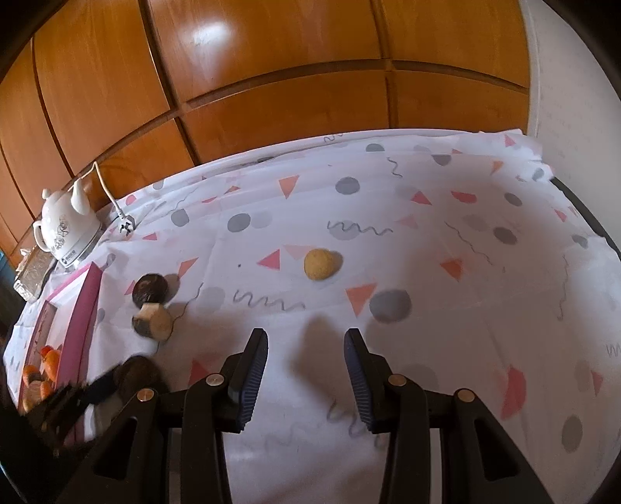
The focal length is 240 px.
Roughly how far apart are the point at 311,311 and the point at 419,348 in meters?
0.084

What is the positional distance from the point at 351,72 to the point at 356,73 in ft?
0.034

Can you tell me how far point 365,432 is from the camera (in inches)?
4.44

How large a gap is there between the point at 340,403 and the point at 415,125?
1.519 feet

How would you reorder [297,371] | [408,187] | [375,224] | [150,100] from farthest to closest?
1. [150,100]
2. [408,187]
3. [375,224]
4. [297,371]

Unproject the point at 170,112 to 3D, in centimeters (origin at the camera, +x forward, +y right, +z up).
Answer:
(32.9, -25.9, 30.4)

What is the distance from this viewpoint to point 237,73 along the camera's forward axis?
0.292 meters

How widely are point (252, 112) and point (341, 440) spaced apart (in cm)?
46.3

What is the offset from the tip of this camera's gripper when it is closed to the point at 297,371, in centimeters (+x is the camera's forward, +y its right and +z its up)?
(2.0, -0.6, -3.0)

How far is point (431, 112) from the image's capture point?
332 millimetres

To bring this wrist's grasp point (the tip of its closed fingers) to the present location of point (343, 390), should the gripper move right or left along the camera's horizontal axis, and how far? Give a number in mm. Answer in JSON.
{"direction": "right", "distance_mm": 23}

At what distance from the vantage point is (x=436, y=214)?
9.03 inches

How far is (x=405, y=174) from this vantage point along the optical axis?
0.874 feet

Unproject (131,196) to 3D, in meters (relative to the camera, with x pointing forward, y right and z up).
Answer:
(0.397, -0.373, 0.159)

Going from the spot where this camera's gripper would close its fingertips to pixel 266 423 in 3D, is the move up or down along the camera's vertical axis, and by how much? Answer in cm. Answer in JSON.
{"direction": "down", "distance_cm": 5.9}

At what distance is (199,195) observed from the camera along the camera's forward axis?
1.161 ft

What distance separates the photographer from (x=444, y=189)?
0.255m

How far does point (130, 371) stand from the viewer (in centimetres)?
13.4

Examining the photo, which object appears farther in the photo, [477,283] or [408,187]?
[408,187]

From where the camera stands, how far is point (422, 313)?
0.157 metres

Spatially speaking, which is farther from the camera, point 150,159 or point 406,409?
point 150,159

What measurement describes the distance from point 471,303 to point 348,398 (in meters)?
0.117

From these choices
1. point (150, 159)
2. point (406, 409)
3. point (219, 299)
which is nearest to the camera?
point (406, 409)

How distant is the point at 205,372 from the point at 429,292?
0.182 meters

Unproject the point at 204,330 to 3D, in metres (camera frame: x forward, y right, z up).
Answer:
(0.186, -0.085, -0.051)

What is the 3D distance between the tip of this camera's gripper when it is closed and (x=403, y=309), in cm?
7.9

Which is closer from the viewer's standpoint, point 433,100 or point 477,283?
point 477,283
